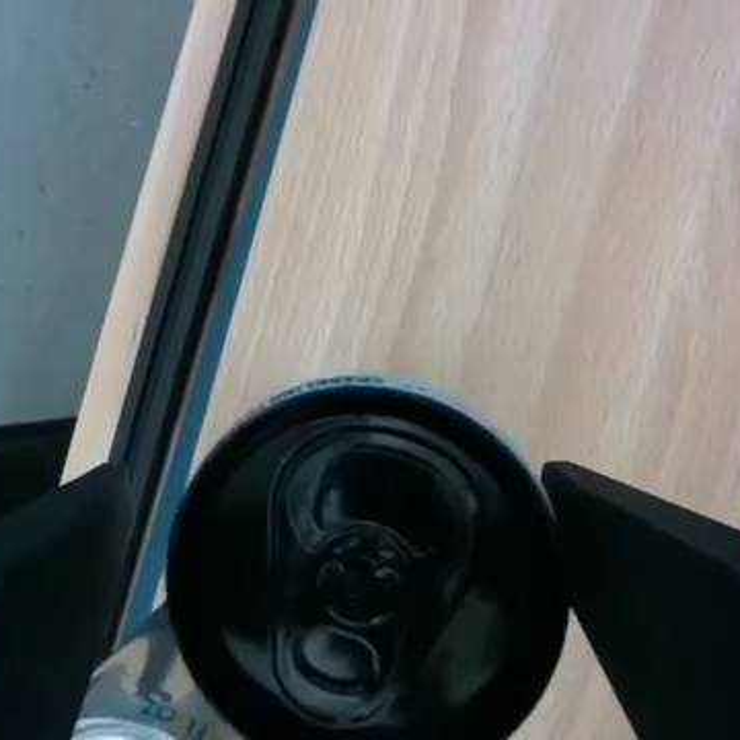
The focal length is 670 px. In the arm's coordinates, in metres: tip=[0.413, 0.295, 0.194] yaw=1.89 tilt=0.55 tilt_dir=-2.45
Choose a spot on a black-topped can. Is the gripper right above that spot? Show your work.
Black-topped can: pixel (368, 556)
Going straight down, the gripper lands at: (334, 491)
Gap right in the picture ≈ 0.006 m
Gap up in the picture ≈ -0.009 m
Picture right, in the arm's axes = (cos(yaw), sin(yaw)) = (cos(1.89), sin(1.89)) = (-0.314, 0.949)
Picture up, in the arm's axes = (-sin(yaw), cos(yaw)) = (-0.949, -0.314)
Move = gap right * picture right + gap up * picture up = 0.006 * (-0.314, 0.949) + (-0.009) * (-0.949, -0.314) = (0.007, 0.009) m
Goal = tip + move = (0.413, 0.295) + (0.007, 0.009) = (0.420, 0.304) m
Length of the move = sqrt(0.007^2 + 0.009^2) = 0.011 m
Lined up (within 0.02 m)? 0.011 < 0.02, so yes
